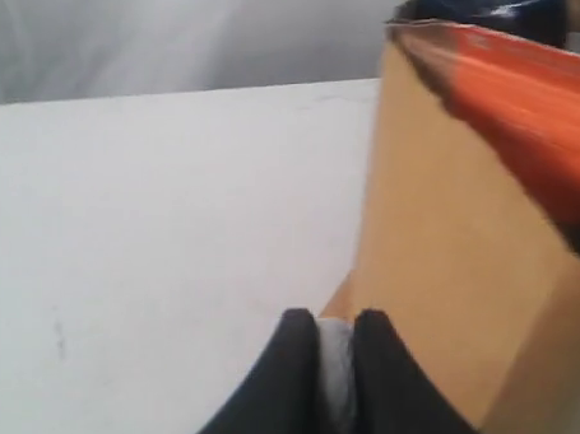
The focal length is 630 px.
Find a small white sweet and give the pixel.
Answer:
[333, 400]

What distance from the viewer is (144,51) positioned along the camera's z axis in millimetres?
695

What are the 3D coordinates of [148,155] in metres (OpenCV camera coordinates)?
(-0.129, -0.056, 0.583)

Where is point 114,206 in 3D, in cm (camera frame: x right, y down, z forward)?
(-14.6, -0.9, 53.3)

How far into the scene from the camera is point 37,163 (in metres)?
0.55

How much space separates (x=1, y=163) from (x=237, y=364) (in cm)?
27.1

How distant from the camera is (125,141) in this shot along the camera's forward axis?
590 mm

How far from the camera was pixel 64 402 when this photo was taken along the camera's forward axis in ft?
1.35

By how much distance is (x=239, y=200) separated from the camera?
1.841ft

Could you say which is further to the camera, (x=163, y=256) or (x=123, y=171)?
(x=123, y=171)

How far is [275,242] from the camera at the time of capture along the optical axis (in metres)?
0.53

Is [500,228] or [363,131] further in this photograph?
[363,131]

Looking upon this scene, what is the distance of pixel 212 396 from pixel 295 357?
1.151 feet

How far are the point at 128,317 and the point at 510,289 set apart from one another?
1.047 feet

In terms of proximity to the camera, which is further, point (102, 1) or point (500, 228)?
point (102, 1)

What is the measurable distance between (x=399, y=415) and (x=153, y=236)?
453 millimetres

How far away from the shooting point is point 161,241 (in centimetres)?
51.5

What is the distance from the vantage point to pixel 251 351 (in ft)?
1.50
